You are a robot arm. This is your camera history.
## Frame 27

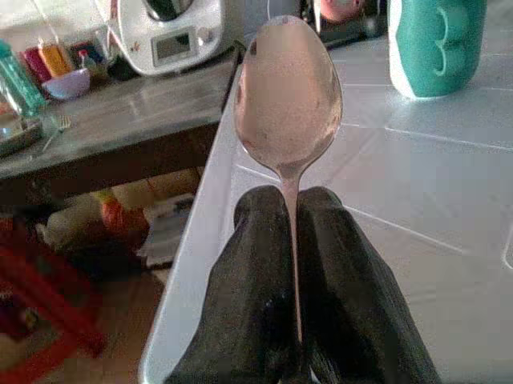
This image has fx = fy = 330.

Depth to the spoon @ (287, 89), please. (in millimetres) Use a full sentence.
The estimated depth of the spoon @ (287, 89) from the camera is 118 mm.
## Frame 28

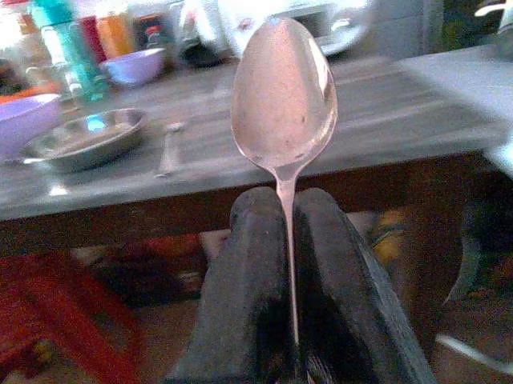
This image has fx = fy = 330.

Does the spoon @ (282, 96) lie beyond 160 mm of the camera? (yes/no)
No
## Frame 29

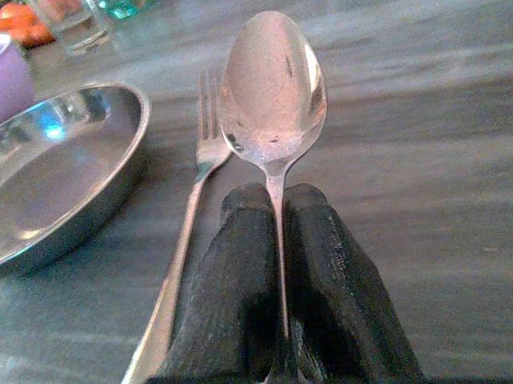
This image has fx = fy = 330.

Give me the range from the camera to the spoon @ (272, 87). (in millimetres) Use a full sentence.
The spoon @ (272, 87) is at a depth of 117 mm.
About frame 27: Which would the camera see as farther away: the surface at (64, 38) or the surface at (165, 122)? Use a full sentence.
As for the surface at (64, 38) and the surface at (165, 122), the farther away is the surface at (64, 38).
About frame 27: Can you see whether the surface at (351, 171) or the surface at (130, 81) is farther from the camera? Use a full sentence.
Measured from the camera, the farther of the surface at (351, 171) and the surface at (130, 81) is the surface at (130, 81).
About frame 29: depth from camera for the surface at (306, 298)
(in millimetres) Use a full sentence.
The depth of the surface at (306, 298) is 62 mm.
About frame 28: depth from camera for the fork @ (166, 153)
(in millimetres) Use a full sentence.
The depth of the fork @ (166, 153) is 388 mm.
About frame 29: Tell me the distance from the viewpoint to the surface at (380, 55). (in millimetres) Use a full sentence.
The surface at (380, 55) sits 213 mm from the camera.
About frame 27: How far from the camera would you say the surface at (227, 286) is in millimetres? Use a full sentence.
Measured from the camera, the surface at (227, 286) is 62 mm away.
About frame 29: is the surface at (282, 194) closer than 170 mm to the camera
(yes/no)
Yes
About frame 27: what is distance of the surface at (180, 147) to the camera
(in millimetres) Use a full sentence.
Relative to the camera, the surface at (180, 147) sits at a depth of 522 mm.
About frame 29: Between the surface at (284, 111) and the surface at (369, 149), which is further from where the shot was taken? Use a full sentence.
Measured from the camera, the farther of the surface at (369, 149) and the surface at (284, 111) is the surface at (369, 149).
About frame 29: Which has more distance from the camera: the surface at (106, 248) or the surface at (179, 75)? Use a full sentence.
Depth comparison of the surface at (179, 75) and the surface at (106, 248): the farther is the surface at (179, 75).
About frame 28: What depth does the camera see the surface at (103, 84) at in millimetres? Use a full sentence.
The surface at (103, 84) is at a depth of 706 mm.
